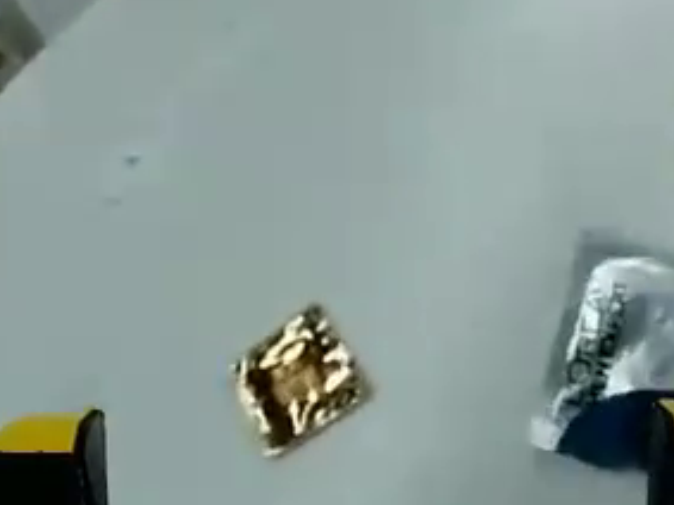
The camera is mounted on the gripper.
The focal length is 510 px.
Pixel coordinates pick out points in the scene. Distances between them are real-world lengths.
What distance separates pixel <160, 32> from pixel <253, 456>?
~0.570 metres
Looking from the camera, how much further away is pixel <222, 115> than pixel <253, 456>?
~0.178 metres
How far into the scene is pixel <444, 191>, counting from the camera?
~0.293 metres
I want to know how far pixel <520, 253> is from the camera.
~0.253 metres
